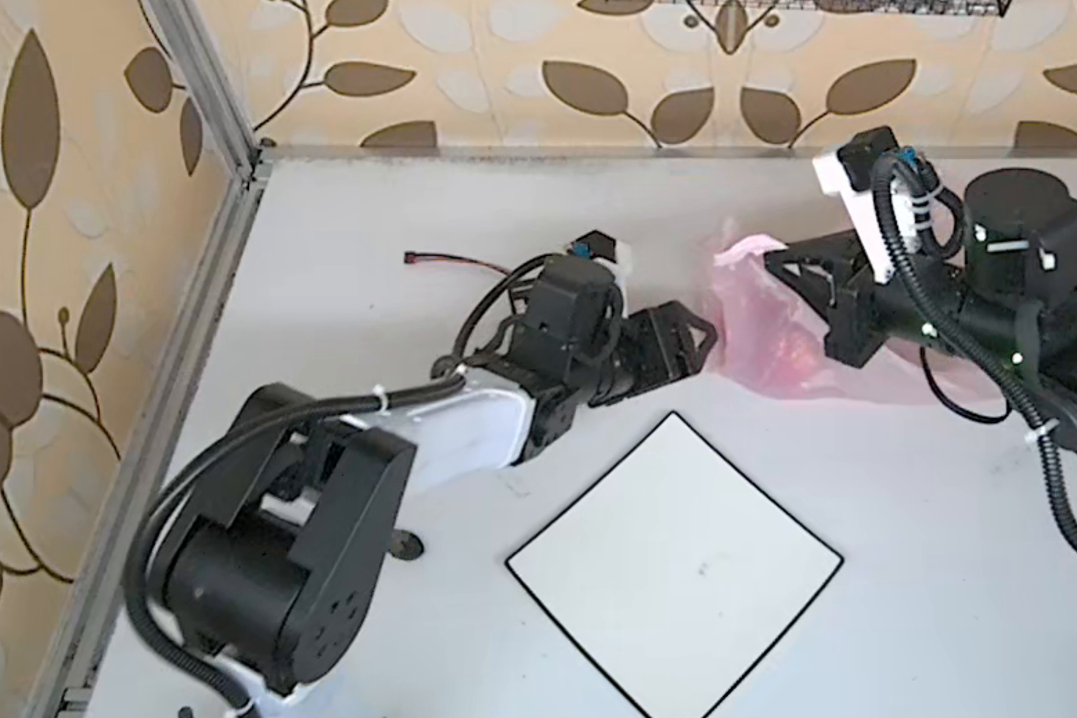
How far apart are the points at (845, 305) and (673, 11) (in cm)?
57.8
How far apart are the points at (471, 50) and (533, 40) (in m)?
0.075
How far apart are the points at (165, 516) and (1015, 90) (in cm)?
102.2
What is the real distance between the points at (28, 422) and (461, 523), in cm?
38.1
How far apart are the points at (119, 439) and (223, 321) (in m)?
0.152
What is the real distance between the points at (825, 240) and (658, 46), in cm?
51.7
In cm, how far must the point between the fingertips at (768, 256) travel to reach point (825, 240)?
5.3
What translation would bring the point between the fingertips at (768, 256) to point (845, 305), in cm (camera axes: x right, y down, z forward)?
3.8, 3.0, -9.6
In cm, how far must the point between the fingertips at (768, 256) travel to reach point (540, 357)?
18.8
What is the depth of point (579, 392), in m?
0.758
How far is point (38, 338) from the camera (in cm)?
88.7
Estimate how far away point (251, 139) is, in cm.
125.8
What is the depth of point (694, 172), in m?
1.242
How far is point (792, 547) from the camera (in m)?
0.904
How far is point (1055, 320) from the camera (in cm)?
57.1
